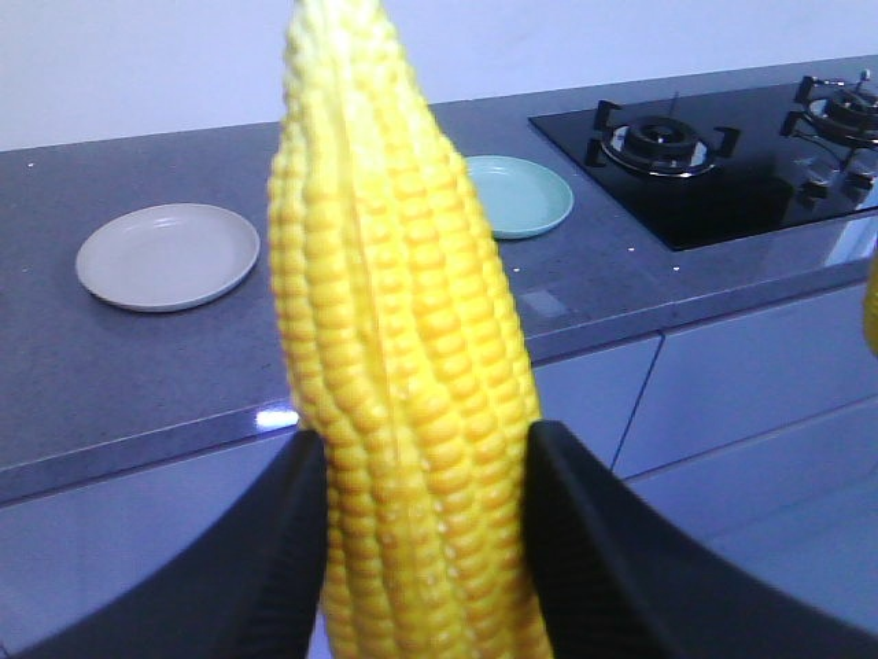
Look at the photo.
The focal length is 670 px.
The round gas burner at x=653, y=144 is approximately 16.2 centimeters in width.
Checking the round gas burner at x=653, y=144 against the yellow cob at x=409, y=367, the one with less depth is the yellow cob.
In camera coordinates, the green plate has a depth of 94.7 centimeters.
